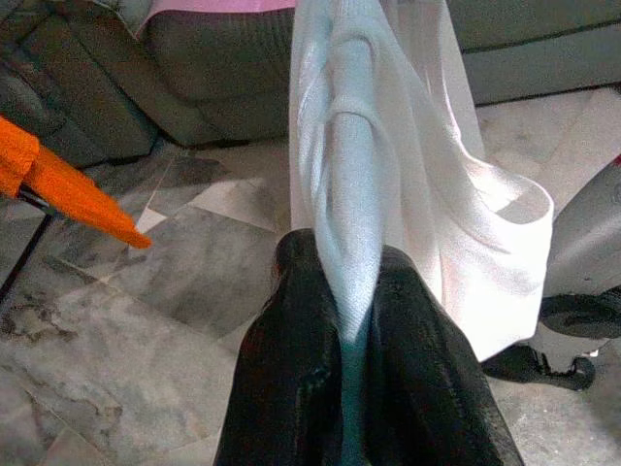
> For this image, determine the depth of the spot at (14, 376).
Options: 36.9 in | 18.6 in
36.9 in
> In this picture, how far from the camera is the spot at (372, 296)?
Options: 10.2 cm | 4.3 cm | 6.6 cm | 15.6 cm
6.6 cm
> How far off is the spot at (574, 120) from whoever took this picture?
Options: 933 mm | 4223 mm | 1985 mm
933 mm
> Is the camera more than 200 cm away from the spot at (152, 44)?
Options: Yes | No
No
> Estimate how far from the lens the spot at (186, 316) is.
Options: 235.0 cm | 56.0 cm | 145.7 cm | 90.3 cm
90.3 cm
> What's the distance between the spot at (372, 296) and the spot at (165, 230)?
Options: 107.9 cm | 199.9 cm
107.9 cm
